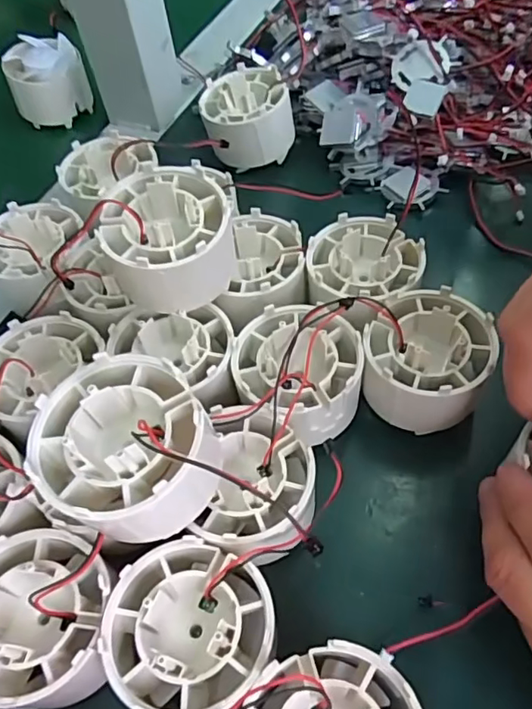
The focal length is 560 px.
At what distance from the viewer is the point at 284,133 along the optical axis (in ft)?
1.097

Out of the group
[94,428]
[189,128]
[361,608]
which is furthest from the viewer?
[189,128]

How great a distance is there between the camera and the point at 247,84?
34.1cm

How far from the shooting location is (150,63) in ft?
1.199

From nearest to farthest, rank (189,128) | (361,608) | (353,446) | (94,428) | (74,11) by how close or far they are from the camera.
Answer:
(94,428) < (361,608) < (353,446) < (74,11) < (189,128)

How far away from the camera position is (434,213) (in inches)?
12.61

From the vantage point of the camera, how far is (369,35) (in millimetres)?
324

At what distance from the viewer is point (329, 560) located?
0.205 metres

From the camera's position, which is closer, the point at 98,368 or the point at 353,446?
the point at 98,368

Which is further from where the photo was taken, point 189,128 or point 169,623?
point 189,128

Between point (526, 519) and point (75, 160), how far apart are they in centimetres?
28.1

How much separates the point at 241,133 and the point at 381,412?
185mm

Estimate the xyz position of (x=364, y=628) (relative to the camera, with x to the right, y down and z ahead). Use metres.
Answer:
(0.035, 0.097, 0.188)

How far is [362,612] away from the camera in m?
0.192

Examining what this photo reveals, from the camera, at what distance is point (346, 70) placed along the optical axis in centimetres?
35.4

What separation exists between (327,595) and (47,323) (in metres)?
0.161

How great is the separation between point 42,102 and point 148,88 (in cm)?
8.2

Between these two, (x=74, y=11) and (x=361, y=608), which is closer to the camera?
(x=361, y=608)

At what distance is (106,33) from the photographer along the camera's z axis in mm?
357

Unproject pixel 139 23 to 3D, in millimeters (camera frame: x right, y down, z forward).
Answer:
(-74, -195, 347)

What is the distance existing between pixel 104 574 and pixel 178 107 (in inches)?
13.07

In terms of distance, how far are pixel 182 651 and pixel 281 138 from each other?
27.7cm

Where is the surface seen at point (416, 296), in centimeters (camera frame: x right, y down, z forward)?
(6.3, -2.4, 23.1)
